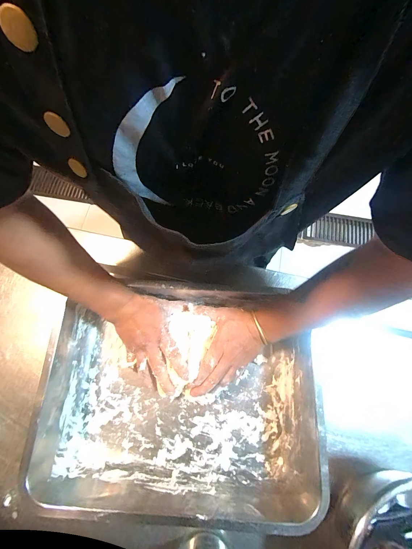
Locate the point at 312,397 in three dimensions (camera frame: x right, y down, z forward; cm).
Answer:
(17.3, 20.0, 38.4)

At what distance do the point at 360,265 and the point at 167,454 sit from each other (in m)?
0.44

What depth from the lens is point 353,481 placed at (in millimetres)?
413

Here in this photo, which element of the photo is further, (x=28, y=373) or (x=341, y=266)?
(x=28, y=373)

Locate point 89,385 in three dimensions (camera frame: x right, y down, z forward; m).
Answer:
(-0.223, 0.212, 0.452)

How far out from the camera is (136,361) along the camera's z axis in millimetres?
415

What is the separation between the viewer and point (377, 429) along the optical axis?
46.3 cm

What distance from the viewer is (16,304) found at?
0.49 m

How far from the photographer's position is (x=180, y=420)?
1.449ft

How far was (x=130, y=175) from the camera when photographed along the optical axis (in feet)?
0.62

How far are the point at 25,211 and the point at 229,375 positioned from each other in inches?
14.78

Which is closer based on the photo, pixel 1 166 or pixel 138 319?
pixel 1 166

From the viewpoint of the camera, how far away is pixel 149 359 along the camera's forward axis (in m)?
0.39

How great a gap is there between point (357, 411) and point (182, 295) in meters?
0.44

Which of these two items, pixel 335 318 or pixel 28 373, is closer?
pixel 335 318

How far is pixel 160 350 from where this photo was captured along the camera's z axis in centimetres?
39.8

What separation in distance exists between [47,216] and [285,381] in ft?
1.57

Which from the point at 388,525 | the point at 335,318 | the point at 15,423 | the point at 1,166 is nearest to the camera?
the point at 1,166

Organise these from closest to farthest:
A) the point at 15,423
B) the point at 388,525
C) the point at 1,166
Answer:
the point at 1,166 → the point at 388,525 → the point at 15,423

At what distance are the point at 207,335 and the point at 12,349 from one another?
0.39m

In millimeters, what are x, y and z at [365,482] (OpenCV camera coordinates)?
(271, 354, 402)

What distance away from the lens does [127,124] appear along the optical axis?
0.15 m

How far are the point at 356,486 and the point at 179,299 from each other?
44.6cm
